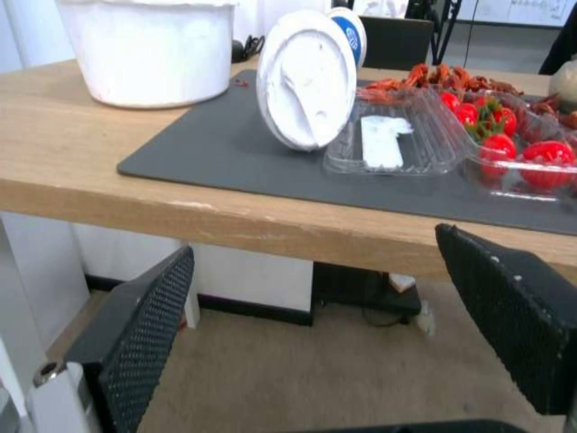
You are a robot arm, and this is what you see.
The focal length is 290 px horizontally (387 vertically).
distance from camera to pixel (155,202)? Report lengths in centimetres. Roughly 21.0 cm.
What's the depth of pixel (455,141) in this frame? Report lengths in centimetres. Somewhere near 24.4 cm.
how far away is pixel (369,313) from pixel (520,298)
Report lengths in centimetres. Just about 115.2 cm.
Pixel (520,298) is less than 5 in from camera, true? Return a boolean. true
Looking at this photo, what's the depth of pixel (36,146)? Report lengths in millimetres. 273 mm or so.
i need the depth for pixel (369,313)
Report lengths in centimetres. It's about 116.5 cm away.
